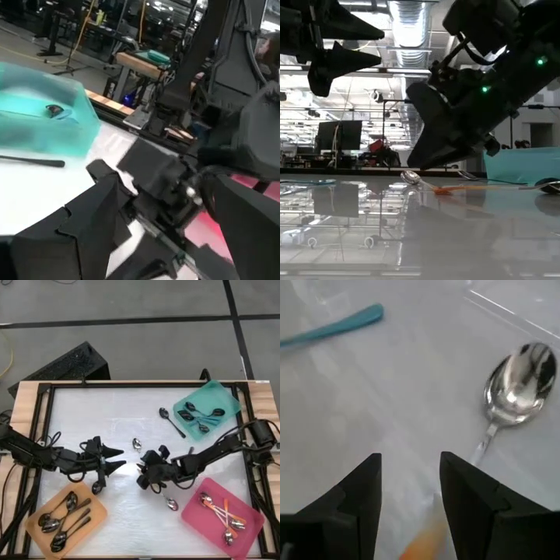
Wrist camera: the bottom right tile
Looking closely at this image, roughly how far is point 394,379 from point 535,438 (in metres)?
0.093

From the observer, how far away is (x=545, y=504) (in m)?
0.129

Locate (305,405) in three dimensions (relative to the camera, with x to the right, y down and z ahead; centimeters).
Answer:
(-7.9, -1.0, 16.4)

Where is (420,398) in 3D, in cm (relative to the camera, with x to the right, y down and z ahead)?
(0.0, -1.4, 16.5)

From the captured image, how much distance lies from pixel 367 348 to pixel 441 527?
0.459ft

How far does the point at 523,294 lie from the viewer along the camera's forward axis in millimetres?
225

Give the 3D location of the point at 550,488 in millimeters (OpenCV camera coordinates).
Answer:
(63, 34, 133)

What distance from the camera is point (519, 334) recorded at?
19.8 centimetres

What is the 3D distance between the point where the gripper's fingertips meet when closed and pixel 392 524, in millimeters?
36

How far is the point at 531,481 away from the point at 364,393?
0.110m

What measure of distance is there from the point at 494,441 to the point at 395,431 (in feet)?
0.184

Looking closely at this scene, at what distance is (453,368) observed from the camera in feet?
0.590

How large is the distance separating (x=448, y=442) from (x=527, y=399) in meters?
0.050

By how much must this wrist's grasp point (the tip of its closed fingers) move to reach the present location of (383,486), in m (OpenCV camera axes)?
(-0.014, 0.017, 0.023)

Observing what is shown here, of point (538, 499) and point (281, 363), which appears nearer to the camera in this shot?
point (538, 499)

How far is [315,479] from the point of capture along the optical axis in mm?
135

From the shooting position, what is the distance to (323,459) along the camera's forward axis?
0.142m

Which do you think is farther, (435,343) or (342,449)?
(435,343)

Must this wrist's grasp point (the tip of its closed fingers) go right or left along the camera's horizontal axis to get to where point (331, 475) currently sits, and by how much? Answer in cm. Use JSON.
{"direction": "left", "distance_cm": 4.4}

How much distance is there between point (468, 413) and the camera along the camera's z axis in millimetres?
159

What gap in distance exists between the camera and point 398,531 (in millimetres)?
121

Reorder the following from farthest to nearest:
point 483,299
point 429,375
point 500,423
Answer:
point 483,299 > point 429,375 > point 500,423

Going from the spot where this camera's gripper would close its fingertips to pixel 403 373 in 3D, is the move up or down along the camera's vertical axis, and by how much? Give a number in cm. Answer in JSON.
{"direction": "up", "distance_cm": 5.1}

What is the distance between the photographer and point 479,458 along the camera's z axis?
0.142 m

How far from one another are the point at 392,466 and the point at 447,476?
52 mm

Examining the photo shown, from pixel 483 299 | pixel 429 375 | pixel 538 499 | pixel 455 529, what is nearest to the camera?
pixel 455 529

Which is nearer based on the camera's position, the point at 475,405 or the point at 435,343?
the point at 475,405
